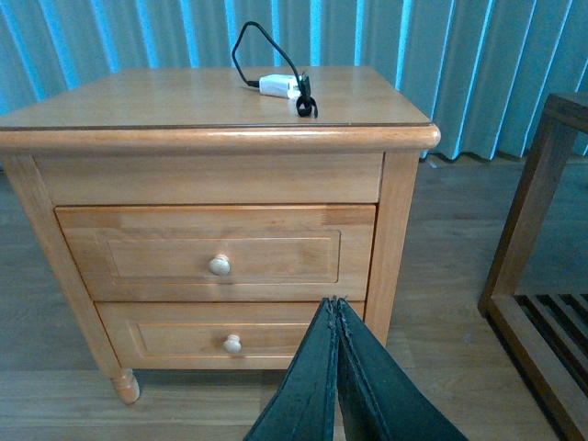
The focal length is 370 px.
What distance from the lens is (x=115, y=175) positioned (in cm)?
39.2

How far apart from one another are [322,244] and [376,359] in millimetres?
361

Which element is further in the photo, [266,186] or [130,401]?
[130,401]

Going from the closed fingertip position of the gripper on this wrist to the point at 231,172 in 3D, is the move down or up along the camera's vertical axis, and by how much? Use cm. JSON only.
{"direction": "up", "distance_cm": 7.9}

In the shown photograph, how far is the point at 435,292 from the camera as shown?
0.86 m

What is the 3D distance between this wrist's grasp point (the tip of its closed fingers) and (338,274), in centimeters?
36.4

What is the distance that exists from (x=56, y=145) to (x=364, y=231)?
0.34 meters

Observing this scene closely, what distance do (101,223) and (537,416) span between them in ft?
2.39

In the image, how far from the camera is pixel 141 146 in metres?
0.36

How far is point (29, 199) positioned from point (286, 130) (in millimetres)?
301

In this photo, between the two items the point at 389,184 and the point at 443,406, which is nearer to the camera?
the point at 389,184

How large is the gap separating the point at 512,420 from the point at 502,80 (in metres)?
1.20

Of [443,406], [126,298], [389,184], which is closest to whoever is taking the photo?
[389,184]

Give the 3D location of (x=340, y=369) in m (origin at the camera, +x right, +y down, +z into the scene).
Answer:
(0.010, 0.033, 0.083)

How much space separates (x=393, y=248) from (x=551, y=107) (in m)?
0.38

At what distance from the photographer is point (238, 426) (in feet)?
1.96

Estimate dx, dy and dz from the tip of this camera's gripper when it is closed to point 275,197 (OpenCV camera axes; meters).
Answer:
(-0.030, -0.053, 0.306)

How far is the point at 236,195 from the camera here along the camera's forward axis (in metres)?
0.40

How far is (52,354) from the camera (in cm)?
72.0

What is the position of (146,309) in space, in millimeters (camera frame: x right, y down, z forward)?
(-202, 115, 498)

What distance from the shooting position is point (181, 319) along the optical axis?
508mm

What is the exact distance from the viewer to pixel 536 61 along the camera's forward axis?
1294 millimetres

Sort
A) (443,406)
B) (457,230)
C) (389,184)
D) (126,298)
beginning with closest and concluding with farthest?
(389,184) → (126,298) → (443,406) → (457,230)

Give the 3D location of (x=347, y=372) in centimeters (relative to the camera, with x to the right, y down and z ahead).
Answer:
(1.1, 3.1, 7.8)

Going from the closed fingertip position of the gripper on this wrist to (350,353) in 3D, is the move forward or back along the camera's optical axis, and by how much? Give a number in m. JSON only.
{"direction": "back", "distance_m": 0.024}

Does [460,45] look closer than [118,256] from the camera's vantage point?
No

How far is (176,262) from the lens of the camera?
1.479 ft
